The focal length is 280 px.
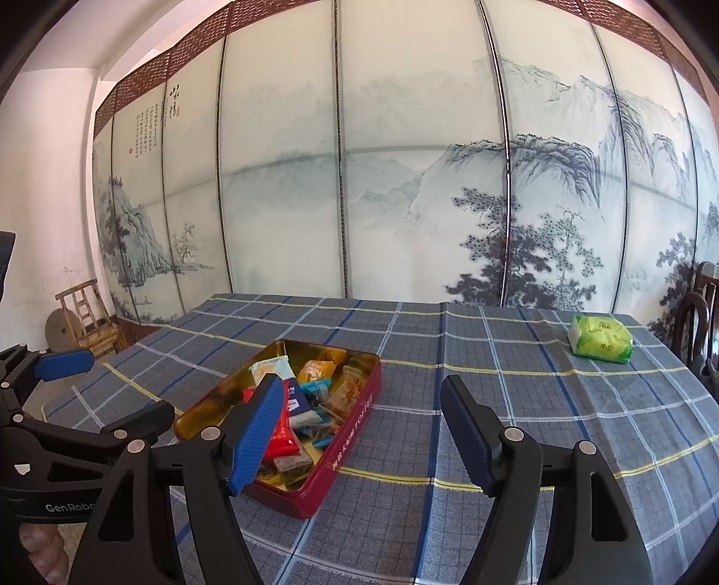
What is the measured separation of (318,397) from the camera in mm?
332

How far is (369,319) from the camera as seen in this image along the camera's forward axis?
2.014 feet

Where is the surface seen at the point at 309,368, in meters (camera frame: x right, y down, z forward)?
(-0.071, 0.087, 0.371)

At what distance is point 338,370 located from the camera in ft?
1.352

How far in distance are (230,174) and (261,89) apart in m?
0.345

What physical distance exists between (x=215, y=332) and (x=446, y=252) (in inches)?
25.71

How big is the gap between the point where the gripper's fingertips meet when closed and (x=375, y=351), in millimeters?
359

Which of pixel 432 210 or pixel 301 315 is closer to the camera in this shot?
pixel 301 315

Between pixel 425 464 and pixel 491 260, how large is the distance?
65.0 centimetres

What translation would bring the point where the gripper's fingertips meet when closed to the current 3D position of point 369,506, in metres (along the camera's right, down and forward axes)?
(0.007, 0.151, 0.079)

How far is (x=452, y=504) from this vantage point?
0.200 metres

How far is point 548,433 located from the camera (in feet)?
0.846

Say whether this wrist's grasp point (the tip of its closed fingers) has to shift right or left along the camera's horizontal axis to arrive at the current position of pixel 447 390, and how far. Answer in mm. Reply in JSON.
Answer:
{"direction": "right", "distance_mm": 34}

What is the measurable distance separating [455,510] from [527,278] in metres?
0.729

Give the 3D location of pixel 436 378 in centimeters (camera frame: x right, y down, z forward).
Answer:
(11.4, 11.0, 39.5)

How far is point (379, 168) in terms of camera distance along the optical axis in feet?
2.425

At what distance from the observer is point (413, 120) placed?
25.84 inches

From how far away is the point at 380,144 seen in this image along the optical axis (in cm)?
71.1

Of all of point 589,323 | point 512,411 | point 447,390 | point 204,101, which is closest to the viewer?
point 447,390

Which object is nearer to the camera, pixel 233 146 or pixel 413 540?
pixel 413 540

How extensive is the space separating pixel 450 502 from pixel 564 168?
873 millimetres

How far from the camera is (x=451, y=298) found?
2.676ft

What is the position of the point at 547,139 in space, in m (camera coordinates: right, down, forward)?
(0.543, -0.483, 0.560)

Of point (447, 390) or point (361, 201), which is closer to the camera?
point (447, 390)

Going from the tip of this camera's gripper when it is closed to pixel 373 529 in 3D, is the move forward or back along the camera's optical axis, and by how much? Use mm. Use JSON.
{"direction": "forward", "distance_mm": 55}

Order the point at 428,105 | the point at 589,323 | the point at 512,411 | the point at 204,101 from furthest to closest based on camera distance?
1. the point at 204,101
2. the point at 428,105
3. the point at 589,323
4. the point at 512,411

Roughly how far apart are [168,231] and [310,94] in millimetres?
978
